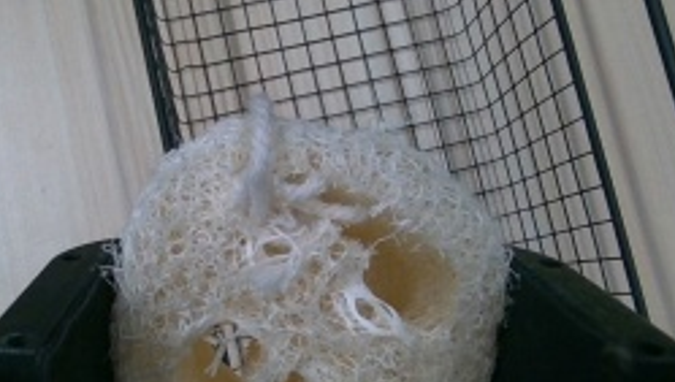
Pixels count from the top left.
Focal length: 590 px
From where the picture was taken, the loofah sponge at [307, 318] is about 7cm away.
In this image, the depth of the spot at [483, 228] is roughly 8cm.
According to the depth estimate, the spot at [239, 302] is 7cm from the camera.
